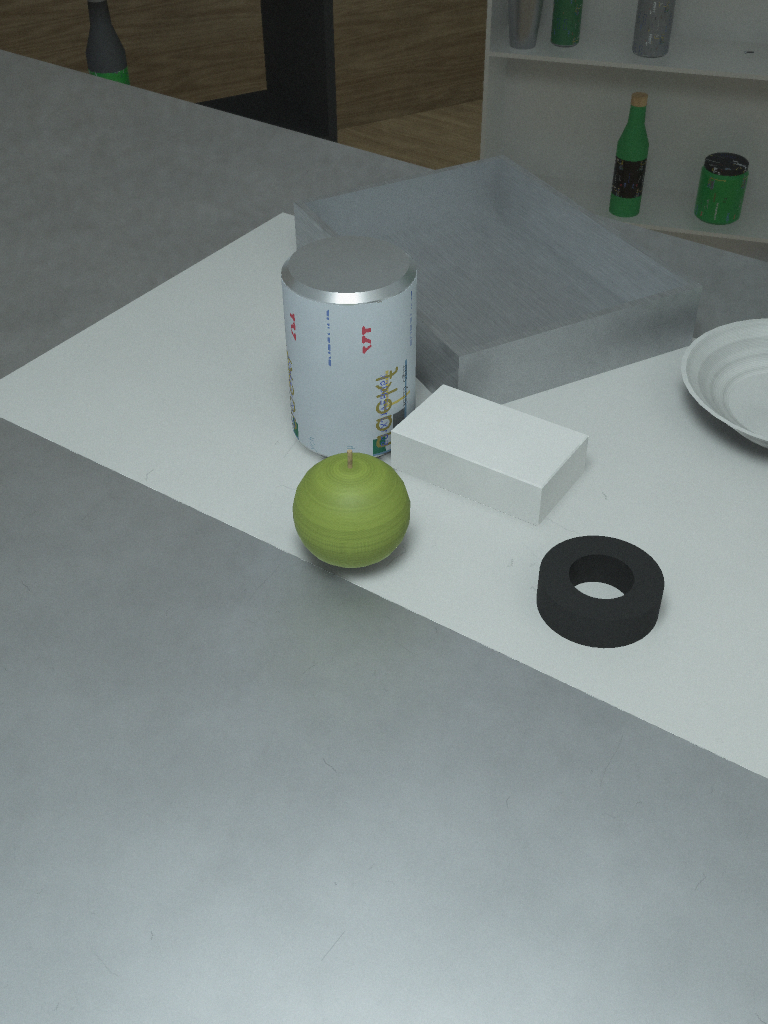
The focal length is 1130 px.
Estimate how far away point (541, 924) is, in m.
0.433
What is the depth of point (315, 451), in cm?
65.7
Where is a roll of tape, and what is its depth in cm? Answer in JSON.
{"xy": [597, 614], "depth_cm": 53.4}
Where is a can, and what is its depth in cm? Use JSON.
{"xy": [350, 342], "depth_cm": 60.2}
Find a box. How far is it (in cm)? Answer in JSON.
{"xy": [489, 453], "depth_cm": 61.7}
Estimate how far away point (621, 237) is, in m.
0.778
